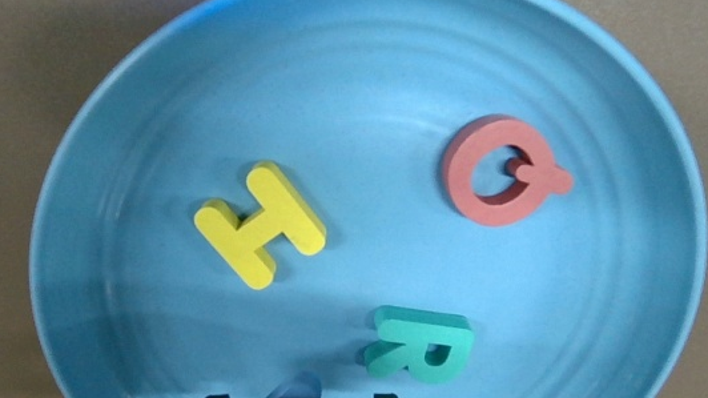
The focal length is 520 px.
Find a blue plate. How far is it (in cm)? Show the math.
Position in the image: (340, 72)
Edge pixels: (38, 201), (706, 229)
Apparent size = sqrt((706 - 38)^2 + (229 - 201)^2) = 669 px
Real size ≈ 18.1 cm
Depth = focal length * real size / apparent size = 520 * 18.1 / 669 = 14.1 cm
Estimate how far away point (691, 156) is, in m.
0.13
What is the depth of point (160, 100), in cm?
13.7
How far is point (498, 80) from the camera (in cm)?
14.4
